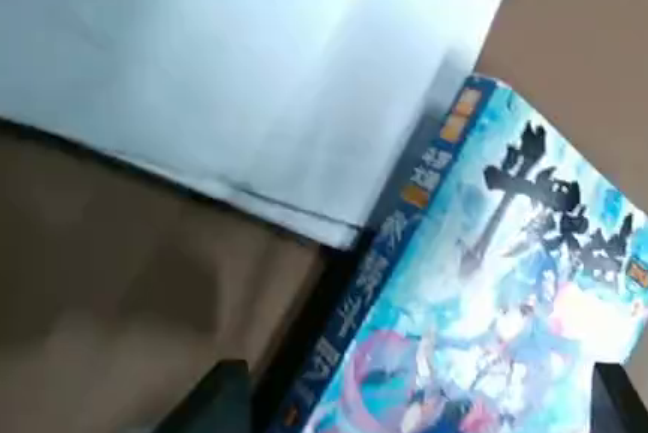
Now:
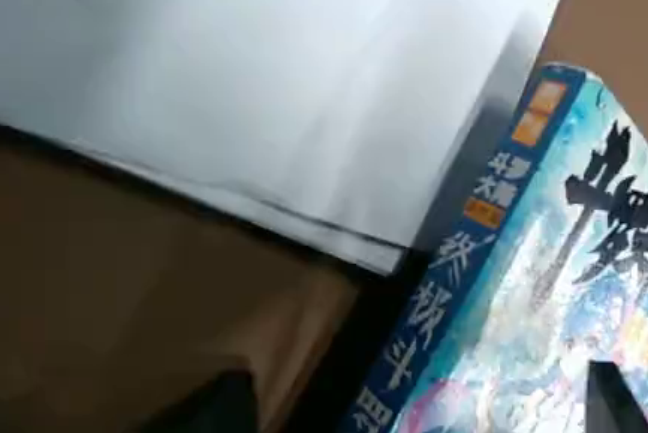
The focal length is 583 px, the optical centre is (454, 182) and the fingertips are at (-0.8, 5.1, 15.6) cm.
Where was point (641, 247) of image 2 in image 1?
[569, 229]
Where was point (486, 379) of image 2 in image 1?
[423, 334]
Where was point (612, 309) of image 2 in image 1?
[545, 281]
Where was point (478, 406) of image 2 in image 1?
[417, 356]
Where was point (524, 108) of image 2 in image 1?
[450, 111]
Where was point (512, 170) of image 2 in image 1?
[438, 161]
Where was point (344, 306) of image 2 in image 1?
[314, 275]
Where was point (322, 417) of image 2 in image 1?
[291, 362]
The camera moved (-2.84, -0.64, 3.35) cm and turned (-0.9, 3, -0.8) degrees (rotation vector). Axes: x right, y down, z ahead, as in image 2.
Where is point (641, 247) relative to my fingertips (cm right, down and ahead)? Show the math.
Same point in image 1: (569, 229)
Lens distortion: small
With the camera's turn undone = (569, 229) rotated by (0.9, -3, 0.8) degrees = (537, 221)
Parallax in x = 537 - 641 = -104 px
Pixels from centre = 537 - 454 = 83 px
Depth = (focal length * move right - pixels from centre * move ahead) / parallax = (583 * (-2.84) - 83 * 3.35) / (-104) = (-1655.72 - 278.05) / (-104) = -1933.77 / (-104) = 18.6 cm
Right of the camera = (x - centre x) * depth / focal length = (641 - 454) * 18.6 / 583 = 6.0 cm
Down from the camera = (y - centre y) * depth / focal length = (247 - 182) * 18.6 / 583 = 2.1 cm
From the fingertips = (right, down, depth) - fingertips = (6.0, 2.1, 18.6) - (-0.8, 5.1, 15.6) = (6.8, -3.0, 3.0) cm
Between the fingers? no
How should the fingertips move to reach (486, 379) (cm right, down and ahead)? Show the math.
Same point in image 1: (423, 334)
Lens distortion: small
With the camera's turn undone = (423, 334) rotated by (0.9, -3, 0.8) degrees = (390, 324)
Parallax in x = 390 - 486 = -96 px
Pixels from centre = 390 - 454 = -64 px
Depth = (focal length * move right - pixels from centre * move ahead) / parallax = (583 * (-2.84) - (-64) * 3.35) / (-96) = (-1655.72 - (-214.4)) / (-96) = -1441.32 / (-96) = 15.0 cm
Right of the camera = (x - centre x) * depth / focal length = (486 - 454) * 15.0 / 583 = 0.8 cm
Down from the camera = (y - centre y) * depth / focal length = (379 - 182) * 15.0 / 583 = 5.1 cm
From the fingertips = (right, down, depth) - fingertips = (0.8, 5.1, 15.0) - (-0.8, 5.1, 15.6) = (1.6, 0.0, -0.6) cm
Between the fingers? yes
